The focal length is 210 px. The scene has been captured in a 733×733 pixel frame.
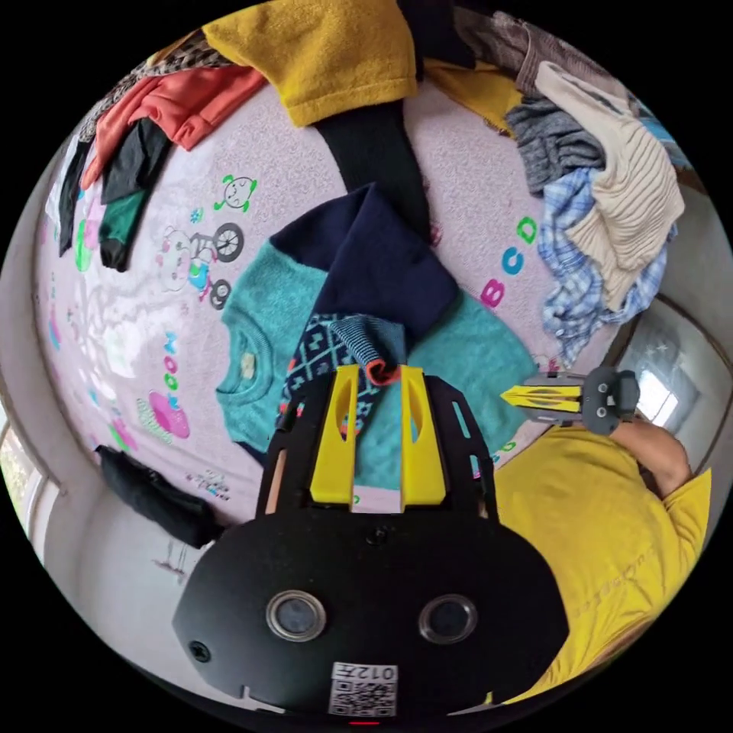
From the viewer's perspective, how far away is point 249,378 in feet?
1.267

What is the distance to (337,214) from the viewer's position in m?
0.257

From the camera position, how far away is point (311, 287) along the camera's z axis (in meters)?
0.316

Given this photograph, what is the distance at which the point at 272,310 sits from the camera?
0.331 m

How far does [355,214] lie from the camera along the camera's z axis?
256mm

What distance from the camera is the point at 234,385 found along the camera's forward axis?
0.394 metres

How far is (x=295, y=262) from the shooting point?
293 millimetres

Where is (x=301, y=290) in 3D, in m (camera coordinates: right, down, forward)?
(-0.107, -0.132, 0.318)

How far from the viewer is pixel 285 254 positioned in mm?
284

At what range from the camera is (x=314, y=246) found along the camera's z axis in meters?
0.284
